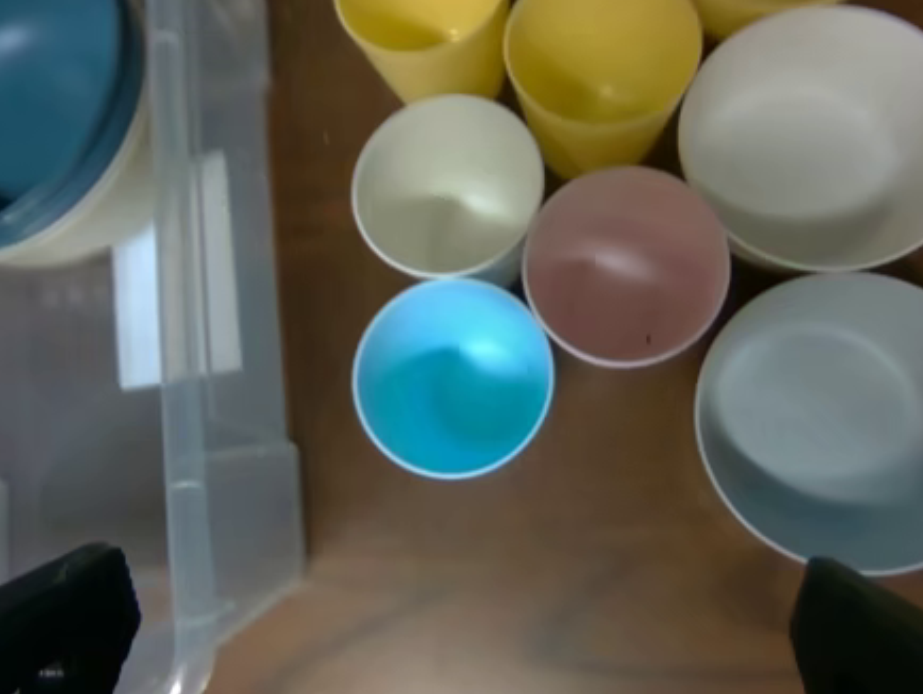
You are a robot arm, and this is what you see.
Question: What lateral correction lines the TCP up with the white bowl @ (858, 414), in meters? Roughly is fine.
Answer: 0.18 meters to the right.

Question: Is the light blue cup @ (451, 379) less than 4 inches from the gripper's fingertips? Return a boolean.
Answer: False

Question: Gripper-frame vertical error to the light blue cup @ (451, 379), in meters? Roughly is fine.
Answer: 0.08 meters down.

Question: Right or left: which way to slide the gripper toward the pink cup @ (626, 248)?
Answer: Right.

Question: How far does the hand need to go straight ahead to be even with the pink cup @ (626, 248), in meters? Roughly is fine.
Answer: About 0.24 meters.

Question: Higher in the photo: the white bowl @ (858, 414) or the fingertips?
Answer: The white bowl @ (858, 414).

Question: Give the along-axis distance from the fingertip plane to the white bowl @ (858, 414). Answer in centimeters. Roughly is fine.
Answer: About 20 centimeters.

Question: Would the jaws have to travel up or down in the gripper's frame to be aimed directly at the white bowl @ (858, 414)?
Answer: Down.

